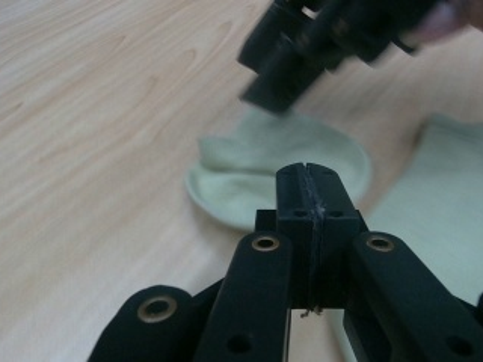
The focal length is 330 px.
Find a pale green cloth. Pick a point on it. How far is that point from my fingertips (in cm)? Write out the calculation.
Where the fingertips would meet: at (301, 203), depth ≈ 11.4 cm
Pale green cloth: at (272, 142), depth ≈ 21.1 cm
Forward = object depth - fingertip depth = 21.1 - 11.4 = 9.7 cm
Right of the fingertips ≈ -1.0 cm
Down from the fingertips ≈ -3.2 cm
Distance = sqrt(forward^2 + right^2 + down^2) = sqrt(9.7^2 + (-1.0)^2 + (-3.2)^2) = 10.3 cm
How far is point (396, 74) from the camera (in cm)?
25.2
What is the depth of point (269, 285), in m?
0.060
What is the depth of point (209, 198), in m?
0.190
